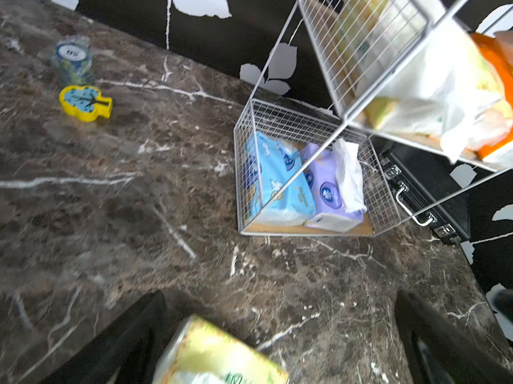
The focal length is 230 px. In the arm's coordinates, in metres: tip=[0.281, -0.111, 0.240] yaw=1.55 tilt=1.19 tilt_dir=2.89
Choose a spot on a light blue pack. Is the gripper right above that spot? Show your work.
Light blue pack: at (291, 210)
Spot straight below the gripper: (192, 336)
Error right in the picture ≈ 0.101 m
Error up in the picture ≈ 0.144 m
Picture right, in the arm's axes = (cos(yaw), sin(yaw)) = (cos(1.55), sin(1.55)) = (0.021, 1.000)
Picture up, in the arm's axes = (-sin(yaw), cos(yaw)) = (-1.000, 0.021)
Move = error right * picture right + error up * picture up = 0.101 * (0.021, 1.000) + 0.144 * (-1.000, 0.021) = (-0.142, 0.104) m
Goal = tip + move = (0.281, -0.111) + (-0.142, 0.104) = (0.139, -0.007) m
Length of the move = sqrt((-0.142)^2 + 0.104^2) = 0.176 m
Lined up (within 0.02 m)? 0.176 >= 0.02, so no
